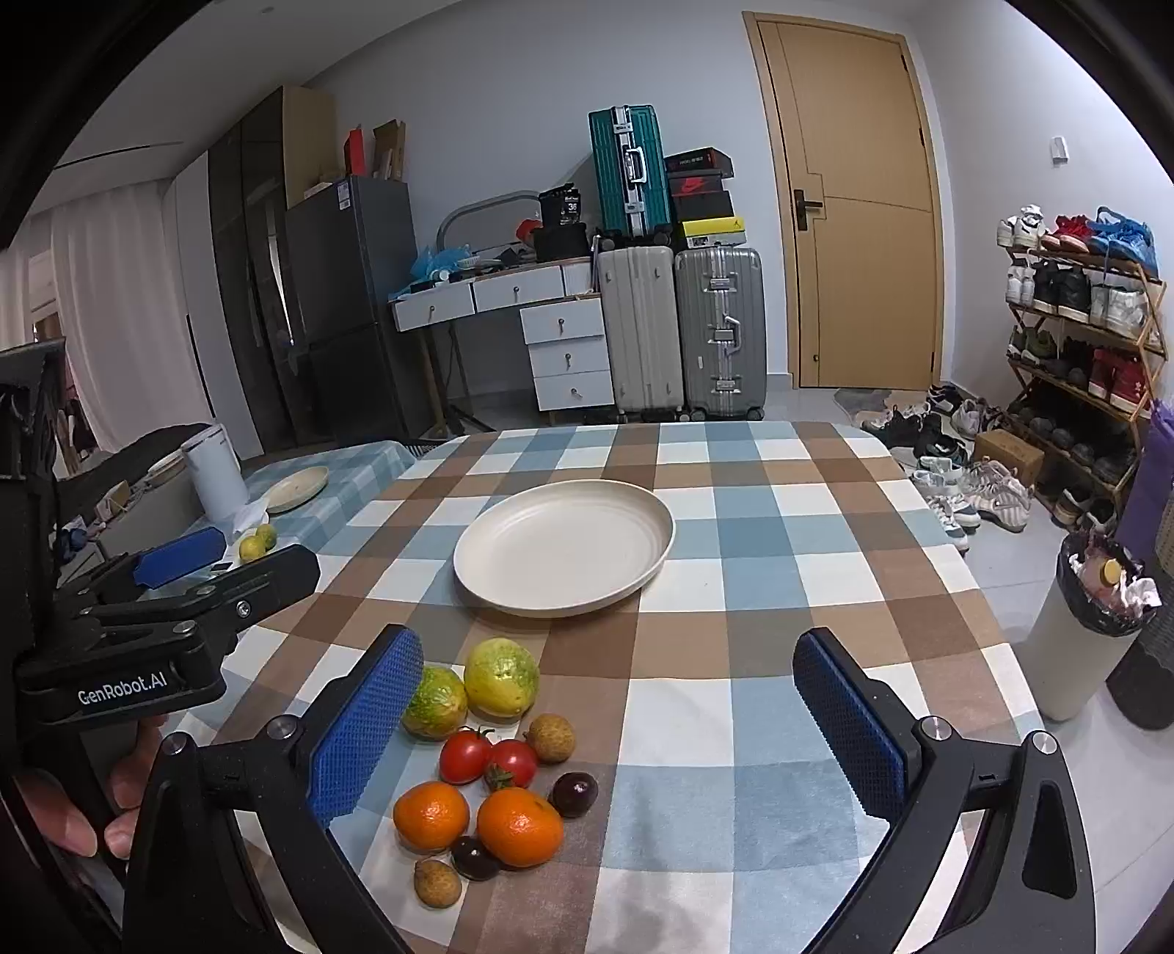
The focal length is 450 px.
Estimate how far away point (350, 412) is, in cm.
200.1
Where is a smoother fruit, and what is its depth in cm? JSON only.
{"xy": [430, 816], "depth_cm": 17.0}
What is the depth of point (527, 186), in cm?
177.8
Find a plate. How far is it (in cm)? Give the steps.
Position in the image: (569, 548)
Edges: (456, 573), (673, 525)
Size in the image = √((673 - 456)² + (573 - 525)²) = 222 px
True size ≈ 19.1 cm
Depth = focal length × true size / size in the image = 450 × 19.1 / 222 = 38.7 cm
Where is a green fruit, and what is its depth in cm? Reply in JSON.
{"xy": [499, 671], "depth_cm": 24.1}
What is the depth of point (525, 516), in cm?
45.6
